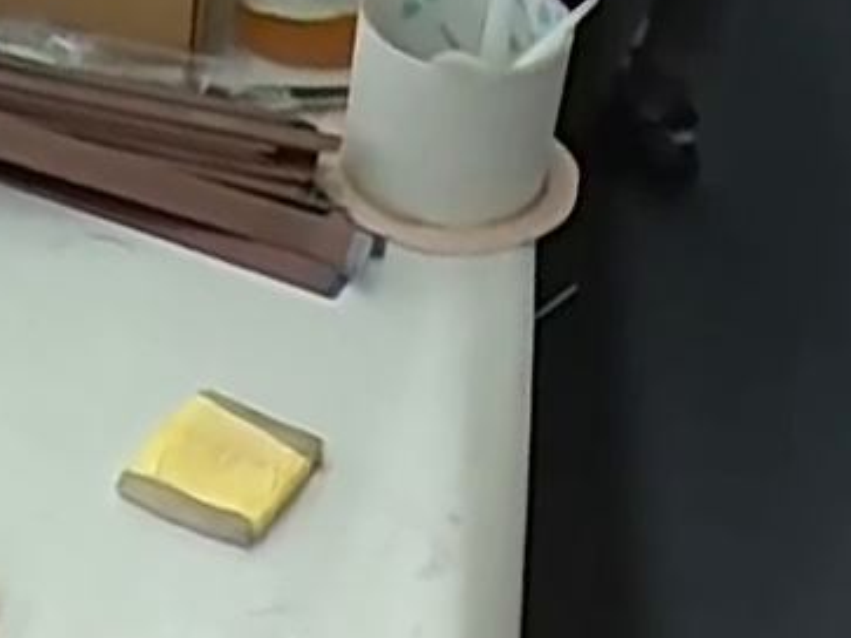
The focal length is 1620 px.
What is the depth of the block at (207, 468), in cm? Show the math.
Edge pixels: (146, 437), (293, 502)
Real size ≈ 4.9 cm
Size in the image = √((293 - 146)² + (502 - 437)²) = 161 px
Depth = focal length × real size / size in the image = 1620 × 4.9 / 161 = 49.3 cm
